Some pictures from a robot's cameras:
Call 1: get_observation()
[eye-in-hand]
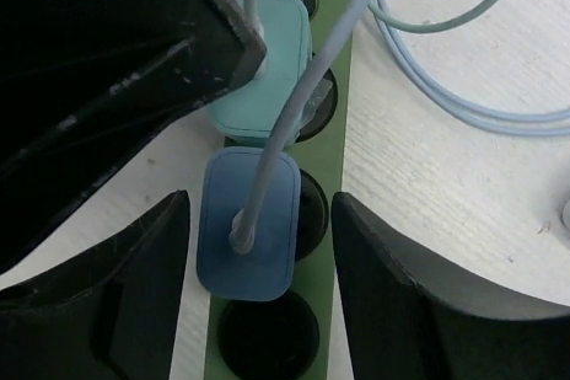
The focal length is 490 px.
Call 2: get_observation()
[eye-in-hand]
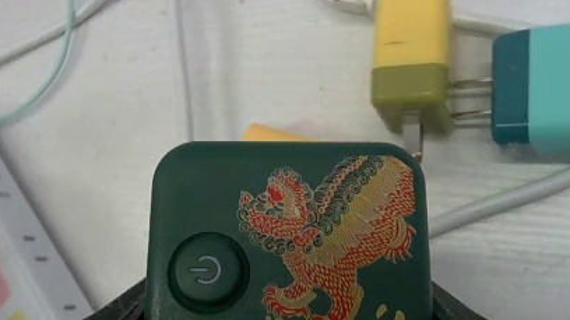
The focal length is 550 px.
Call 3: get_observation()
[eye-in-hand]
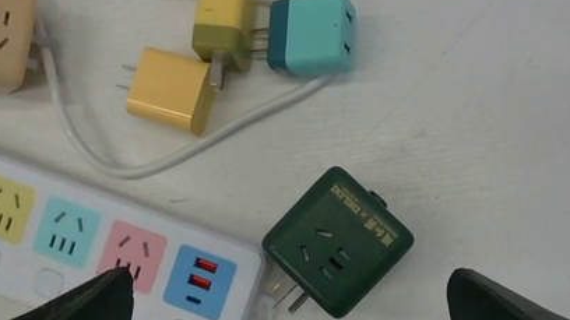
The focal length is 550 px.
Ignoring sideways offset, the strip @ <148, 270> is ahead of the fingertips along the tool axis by 0.089 metres.
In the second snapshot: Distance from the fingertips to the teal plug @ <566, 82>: 0.113 metres.
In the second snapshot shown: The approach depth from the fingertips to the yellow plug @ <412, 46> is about 0.083 metres.
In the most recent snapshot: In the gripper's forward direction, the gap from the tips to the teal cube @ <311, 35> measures 0.184 metres.
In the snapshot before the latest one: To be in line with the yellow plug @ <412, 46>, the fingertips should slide 0.042 metres to the right.
